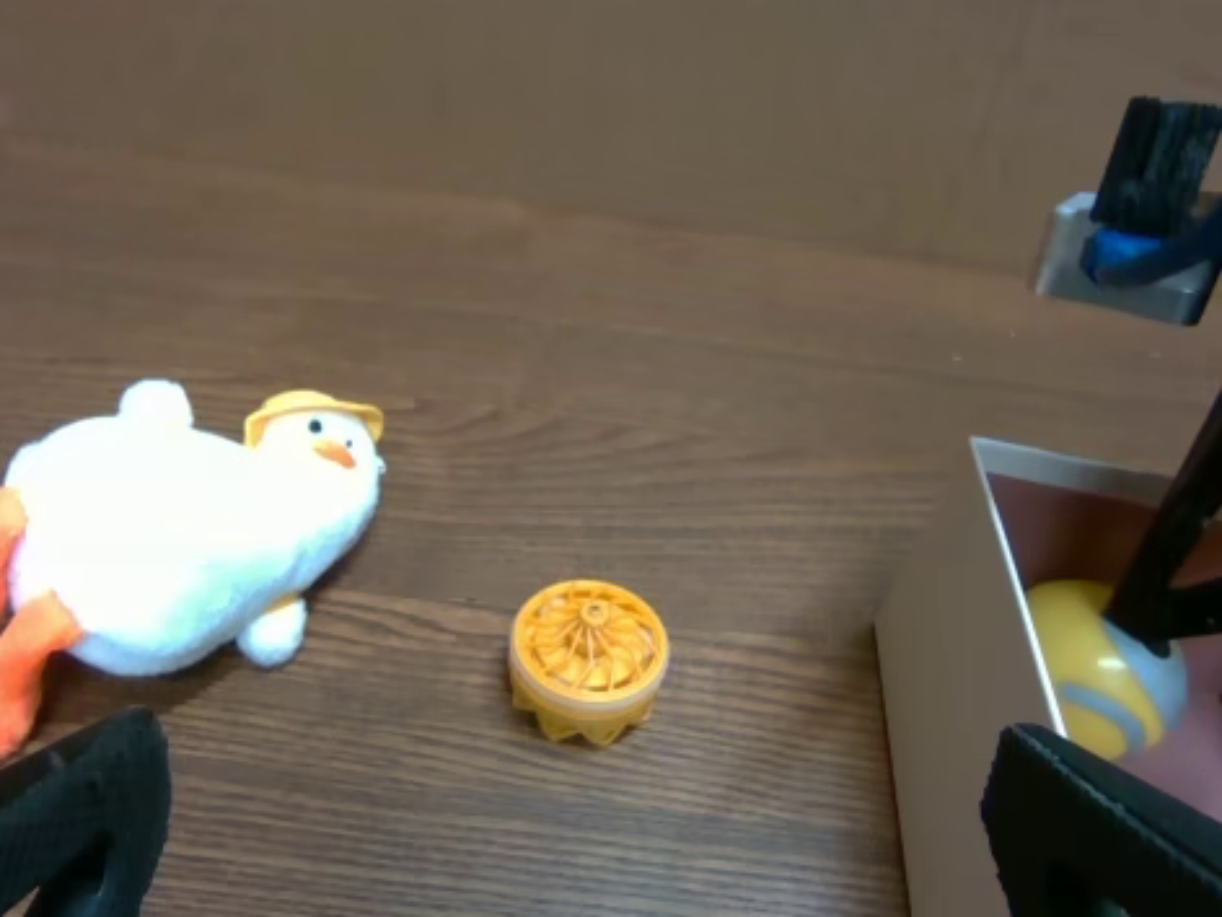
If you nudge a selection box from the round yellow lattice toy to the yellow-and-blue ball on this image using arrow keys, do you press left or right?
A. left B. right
B. right

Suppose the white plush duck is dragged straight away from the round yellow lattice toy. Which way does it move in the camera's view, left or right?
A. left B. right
A. left

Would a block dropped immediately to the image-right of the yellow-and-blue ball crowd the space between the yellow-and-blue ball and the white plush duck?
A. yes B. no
B. no

